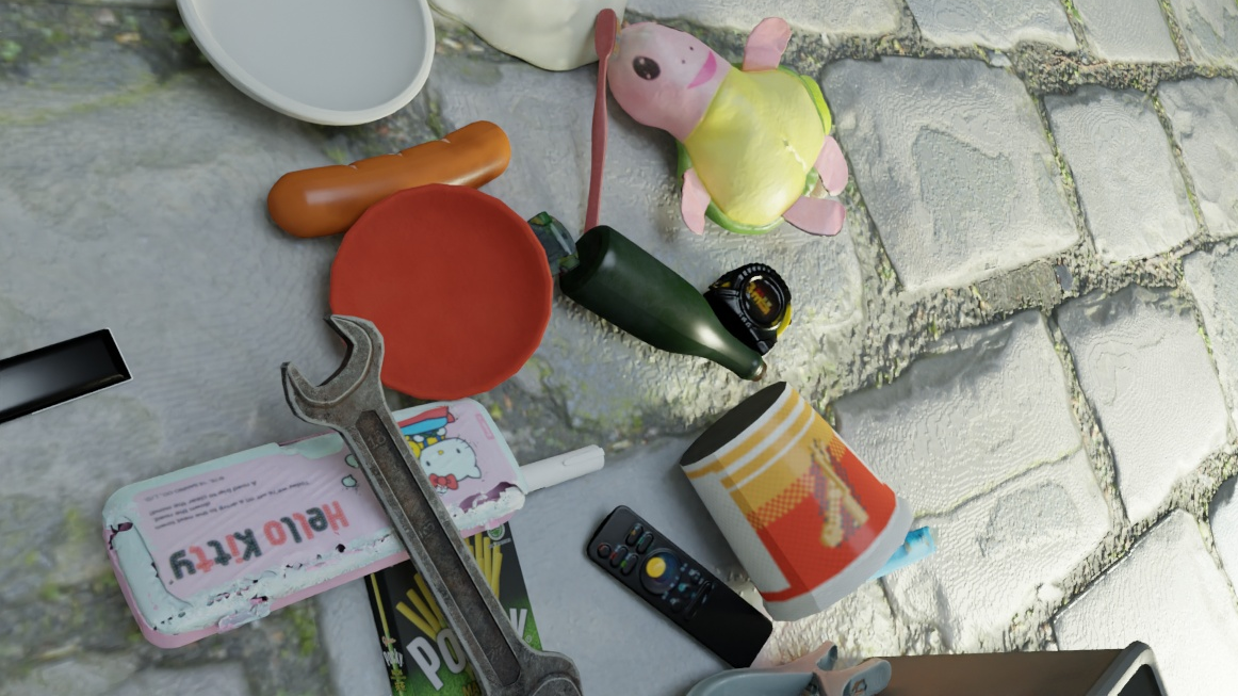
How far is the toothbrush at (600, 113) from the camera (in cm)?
69.7
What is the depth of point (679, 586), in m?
0.638
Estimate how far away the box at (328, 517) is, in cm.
49.1
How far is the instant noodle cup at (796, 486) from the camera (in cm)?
67.7
